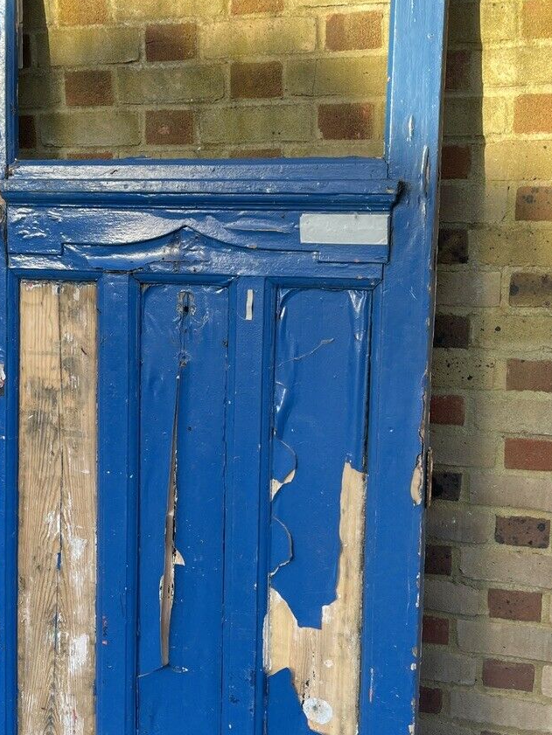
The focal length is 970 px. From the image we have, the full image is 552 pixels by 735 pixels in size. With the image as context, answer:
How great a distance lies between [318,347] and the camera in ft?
6.66

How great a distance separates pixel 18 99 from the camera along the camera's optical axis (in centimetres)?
227

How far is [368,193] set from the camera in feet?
6.35

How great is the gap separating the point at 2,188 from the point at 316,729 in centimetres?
137

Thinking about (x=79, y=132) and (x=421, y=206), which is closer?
(x=421, y=206)

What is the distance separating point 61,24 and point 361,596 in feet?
4.90

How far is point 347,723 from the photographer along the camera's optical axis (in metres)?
2.09

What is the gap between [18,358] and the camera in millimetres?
2173

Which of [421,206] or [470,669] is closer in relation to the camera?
[421,206]

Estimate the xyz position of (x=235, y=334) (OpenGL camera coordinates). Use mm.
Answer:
(-86, 70, -2047)

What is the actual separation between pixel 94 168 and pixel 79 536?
0.83 metres

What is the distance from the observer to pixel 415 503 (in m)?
2.00

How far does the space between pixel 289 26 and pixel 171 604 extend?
131cm

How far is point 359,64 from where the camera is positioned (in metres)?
2.15

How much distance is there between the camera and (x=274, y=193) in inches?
77.6

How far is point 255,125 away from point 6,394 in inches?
32.8

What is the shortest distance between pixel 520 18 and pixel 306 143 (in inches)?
20.0

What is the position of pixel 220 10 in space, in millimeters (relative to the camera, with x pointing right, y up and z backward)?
(-127, 813, -2206)

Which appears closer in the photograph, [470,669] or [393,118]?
[393,118]

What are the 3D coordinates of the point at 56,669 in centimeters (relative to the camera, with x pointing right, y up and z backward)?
(-51, -71, -223)

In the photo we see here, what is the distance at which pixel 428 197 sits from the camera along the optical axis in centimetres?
195
